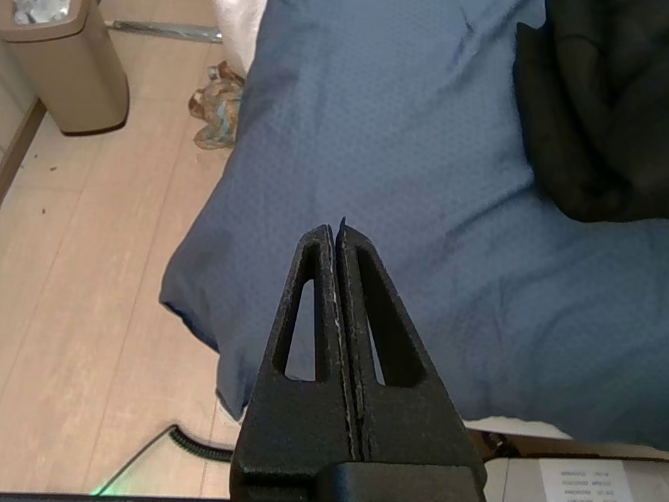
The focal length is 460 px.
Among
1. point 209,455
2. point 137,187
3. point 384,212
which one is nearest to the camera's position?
point 384,212

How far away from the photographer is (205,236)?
383 mm

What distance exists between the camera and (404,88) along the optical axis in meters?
0.363

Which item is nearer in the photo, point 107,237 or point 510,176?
point 510,176

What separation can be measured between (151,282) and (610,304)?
0.912m

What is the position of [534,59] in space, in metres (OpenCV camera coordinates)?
(0.161, -0.155, 0.392)

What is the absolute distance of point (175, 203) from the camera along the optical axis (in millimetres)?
1130

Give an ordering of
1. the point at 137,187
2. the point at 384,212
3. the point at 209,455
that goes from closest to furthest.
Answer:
the point at 384,212 < the point at 209,455 < the point at 137,187

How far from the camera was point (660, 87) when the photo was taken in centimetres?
31.8

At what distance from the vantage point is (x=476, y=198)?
13.31 inches

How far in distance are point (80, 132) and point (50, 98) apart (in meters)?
0.139

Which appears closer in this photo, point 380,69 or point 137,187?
point 380,69

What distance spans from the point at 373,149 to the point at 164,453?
758 millimetres

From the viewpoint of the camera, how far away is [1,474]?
2.624 ft

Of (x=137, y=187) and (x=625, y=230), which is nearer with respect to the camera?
(x=625, y=230)

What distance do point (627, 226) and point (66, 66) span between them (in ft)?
3.710

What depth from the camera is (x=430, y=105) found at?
1.178 feet

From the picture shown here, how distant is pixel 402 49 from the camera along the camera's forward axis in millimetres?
382

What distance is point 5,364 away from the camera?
35.45 inches

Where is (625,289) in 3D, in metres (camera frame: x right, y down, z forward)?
(0.199, 0.027, 0.337)

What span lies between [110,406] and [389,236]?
2.607ft

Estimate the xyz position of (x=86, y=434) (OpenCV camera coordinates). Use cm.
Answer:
(-47.8, 35.3, 84.5)

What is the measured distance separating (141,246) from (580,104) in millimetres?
954
